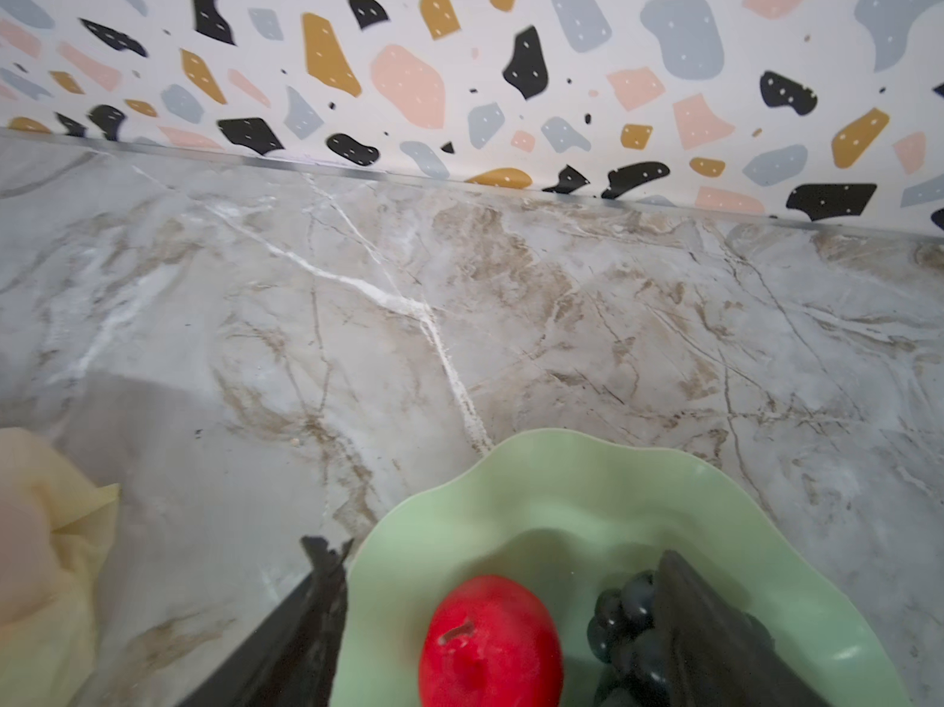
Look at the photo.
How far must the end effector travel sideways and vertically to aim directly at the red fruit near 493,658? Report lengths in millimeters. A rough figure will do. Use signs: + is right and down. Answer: -4, 80
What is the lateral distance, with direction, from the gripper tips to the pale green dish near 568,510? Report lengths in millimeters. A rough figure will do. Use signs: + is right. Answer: 31
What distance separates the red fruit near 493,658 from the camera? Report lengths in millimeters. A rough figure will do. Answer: 154
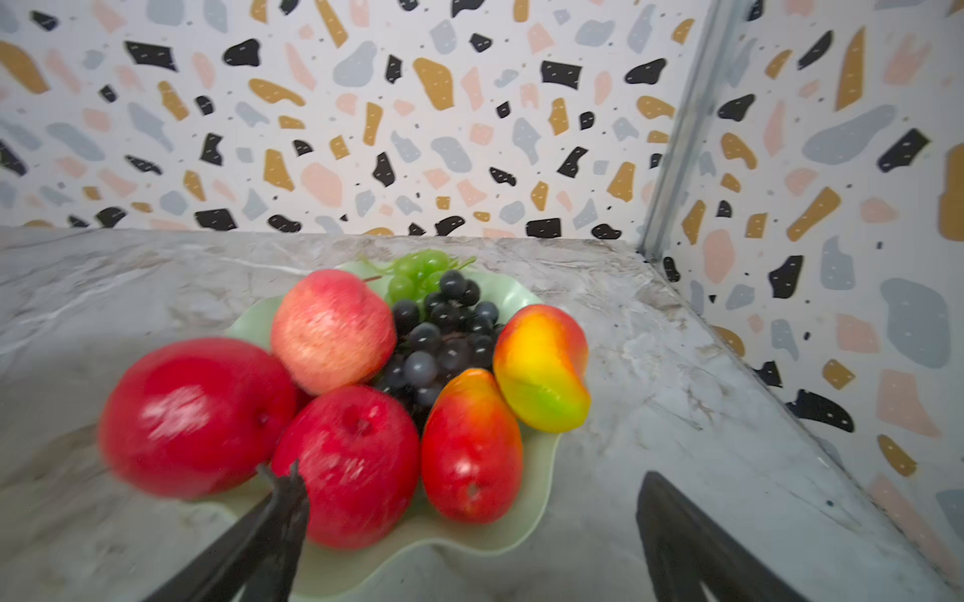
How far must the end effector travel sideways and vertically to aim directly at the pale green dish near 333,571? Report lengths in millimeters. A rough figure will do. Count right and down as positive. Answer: -55, 56
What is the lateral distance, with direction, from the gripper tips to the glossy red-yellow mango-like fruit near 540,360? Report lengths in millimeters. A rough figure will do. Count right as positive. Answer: 29
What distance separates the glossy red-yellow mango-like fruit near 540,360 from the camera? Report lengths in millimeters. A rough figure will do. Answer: 155
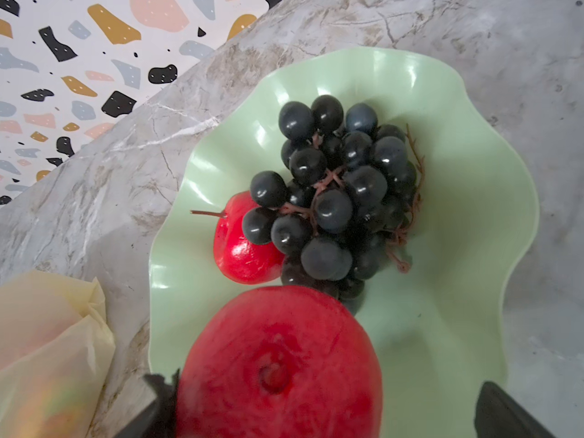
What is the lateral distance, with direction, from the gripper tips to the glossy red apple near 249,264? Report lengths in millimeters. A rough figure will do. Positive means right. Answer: -50
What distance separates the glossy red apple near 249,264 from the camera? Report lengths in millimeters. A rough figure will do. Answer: 181
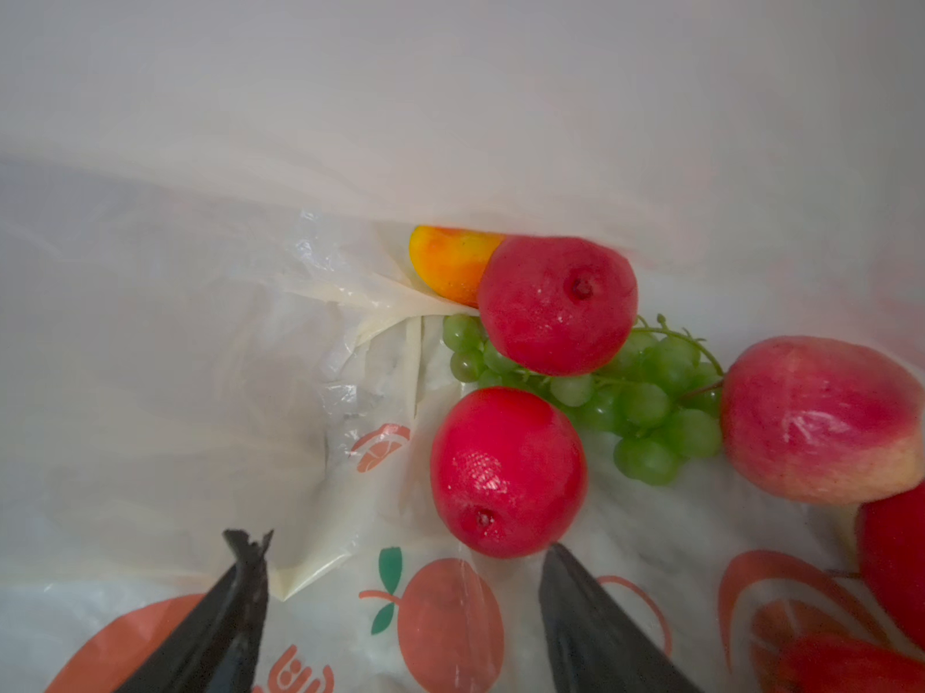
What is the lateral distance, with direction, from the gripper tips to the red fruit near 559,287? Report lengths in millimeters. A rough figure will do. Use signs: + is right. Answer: 52
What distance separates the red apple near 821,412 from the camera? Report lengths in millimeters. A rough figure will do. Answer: 137
